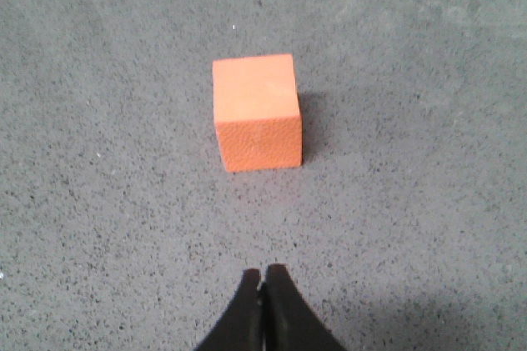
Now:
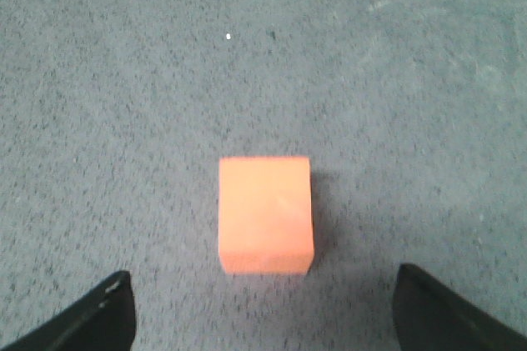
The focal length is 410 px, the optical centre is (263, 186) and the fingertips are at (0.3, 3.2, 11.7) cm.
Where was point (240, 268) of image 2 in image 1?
[238, 158]
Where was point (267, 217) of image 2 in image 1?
[256, 94]
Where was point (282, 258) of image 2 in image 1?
[272, 126]
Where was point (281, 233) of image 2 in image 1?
[270, 103]
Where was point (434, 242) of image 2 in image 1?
[418, 134]
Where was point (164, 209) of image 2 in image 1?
[168, 131]
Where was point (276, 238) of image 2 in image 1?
[265, 107]
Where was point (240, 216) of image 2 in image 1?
[233, 95]
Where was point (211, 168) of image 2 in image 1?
[209, 98]
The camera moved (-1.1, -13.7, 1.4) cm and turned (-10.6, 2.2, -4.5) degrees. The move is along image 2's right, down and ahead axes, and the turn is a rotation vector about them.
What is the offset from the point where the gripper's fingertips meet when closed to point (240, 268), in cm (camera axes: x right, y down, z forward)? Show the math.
Match in image 1: (238, 158)
Lens distortion: small
With the camera's turn undone = (238, 158) rotated by (10.6, -2.2, 4.5) degrees = (227, 77)
Disparity in y = 77 - 268 = -191 px
Pixels from centre = 77 - 186 = -109 px
Depth = (focal length * move down - pixels from centre * move ahead) / disparity = (410 * (-13.7) - (-109) * 1.4) / (-191) = (-5617 - (-152.6)) / (-191) = -5464.4 / (-191) = 28.6 cm
Right of the camera = (x - centre x) * depth / focal length = (240 - 263) * 28.6 / 410 = -1.6 cm
Down from the camera = (y - centre y) * depth / focal length = (268 - 186) * 28.6 / 410 = 5.7 cm
Offset = (right, down, depth) - fingertips = (-1.6, 5.7, 28.6) - (0.3, 3.2, 11.7) = (-1.9, 2.5, 16.9) cm
Would the fingertips close on that exact spot? no
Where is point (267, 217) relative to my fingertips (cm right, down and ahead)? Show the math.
Match in image 1: (256, 94)
Lens distortion: small
With the camera's turn undone = (256, 94) rotated by (10.6, -2.2, 4.5) degrees = (250, 9)
Disparity in y = 9 - 217 = -208 px
Pixels from centre = 9 - 186 = -177 px
Depth = (focal length * move down - pixels from centre * move ahead) / disparity = (410 * (-13.7) - (-177) * 1.4) / (-208) = (-5617 - (-247.8)) / (-208) = -5369.2 / (-208) = 25.8 cm
Right of the camera = (x - centre x) * depth / focal length = (267 - 263) * 25.8 / 410 = 0.3 cm
Down from the camera = (y - centre y) * depth / focal length = (217 - 186) * 25.8 / 410 = 2.0 cm
Offset = (right, down, depth) - fingertips = (0.3, 2.0, 25.8) - (0.3, 3.2, 11.7) = (0.0, -1.2, 14.1) cm
Would the fingertips close on that exact spot? no
